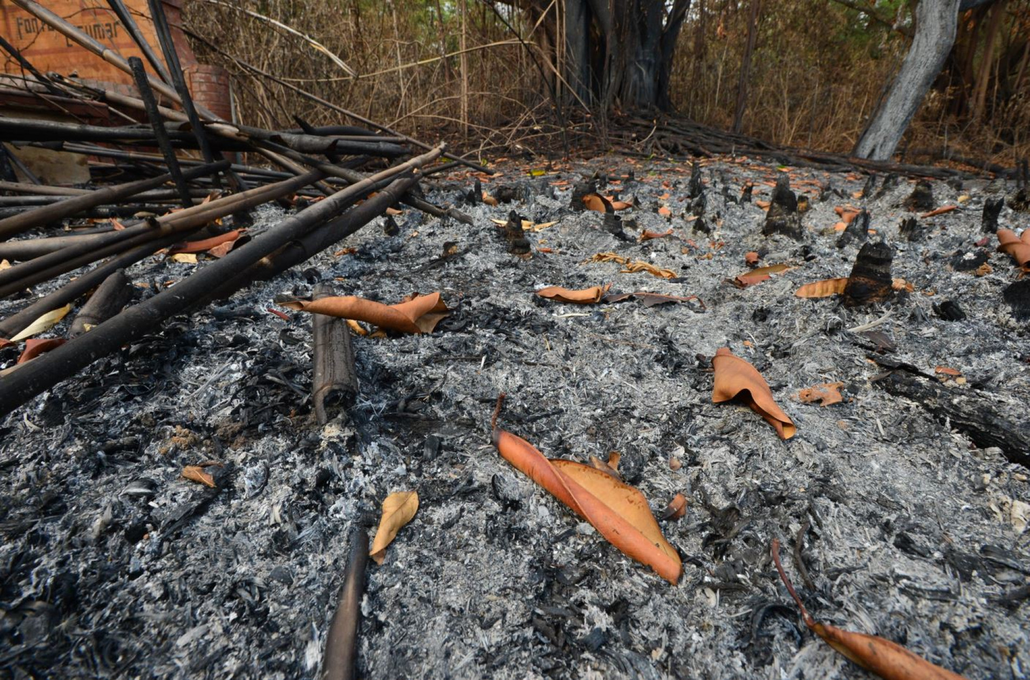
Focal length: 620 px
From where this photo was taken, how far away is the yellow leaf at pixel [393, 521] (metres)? 0.412 metres
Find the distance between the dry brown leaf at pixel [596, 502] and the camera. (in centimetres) 41.9 centimetres
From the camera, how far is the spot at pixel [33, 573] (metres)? 0.367 metres
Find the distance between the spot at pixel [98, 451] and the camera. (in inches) 17.1 inches
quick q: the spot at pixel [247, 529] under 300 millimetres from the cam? nope
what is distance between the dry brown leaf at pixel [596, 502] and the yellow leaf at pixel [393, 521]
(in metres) 0.136 metres
